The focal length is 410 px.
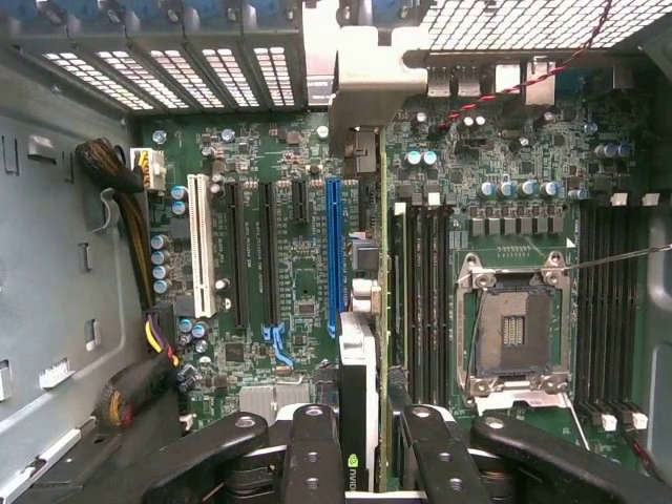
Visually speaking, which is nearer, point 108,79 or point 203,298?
point 108,79

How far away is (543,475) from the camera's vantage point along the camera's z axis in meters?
0.09

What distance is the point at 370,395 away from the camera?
0.12 meters

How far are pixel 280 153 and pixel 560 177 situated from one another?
0.18 metres

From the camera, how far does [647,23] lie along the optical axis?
0.644 ft

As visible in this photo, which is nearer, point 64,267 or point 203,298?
point 64,267

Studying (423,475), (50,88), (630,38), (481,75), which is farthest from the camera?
(481,75)

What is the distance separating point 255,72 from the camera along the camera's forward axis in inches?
7.33

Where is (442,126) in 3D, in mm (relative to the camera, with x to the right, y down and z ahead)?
(62, -76, 239)

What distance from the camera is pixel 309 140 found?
25.8 cm

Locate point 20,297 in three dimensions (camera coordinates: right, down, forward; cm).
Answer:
(-12.1, 1.6, 15.7)

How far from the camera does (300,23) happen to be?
0.480ft

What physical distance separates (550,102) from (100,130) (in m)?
0.25

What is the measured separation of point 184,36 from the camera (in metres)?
0.15

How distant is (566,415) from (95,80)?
341 millimetres

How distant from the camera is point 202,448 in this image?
89 millimetres

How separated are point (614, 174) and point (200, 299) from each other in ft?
0.91

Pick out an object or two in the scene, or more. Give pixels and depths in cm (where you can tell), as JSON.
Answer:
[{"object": "bare CPU socket", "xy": [515, 327], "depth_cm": 27.2}, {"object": "gpu", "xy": [358, 347]}]
